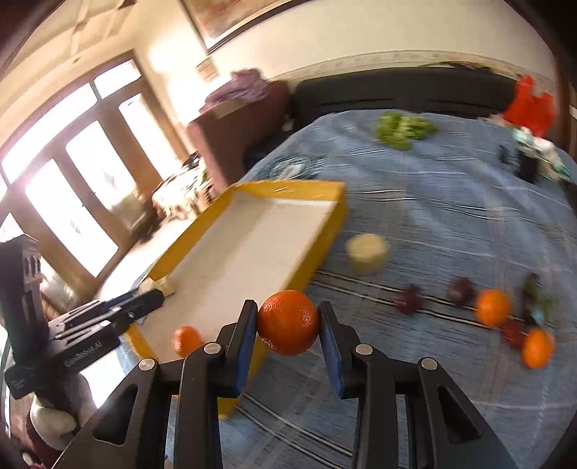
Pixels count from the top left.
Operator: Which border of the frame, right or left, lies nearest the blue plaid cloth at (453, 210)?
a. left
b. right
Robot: b
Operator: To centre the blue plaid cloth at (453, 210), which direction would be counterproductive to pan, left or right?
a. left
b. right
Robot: a
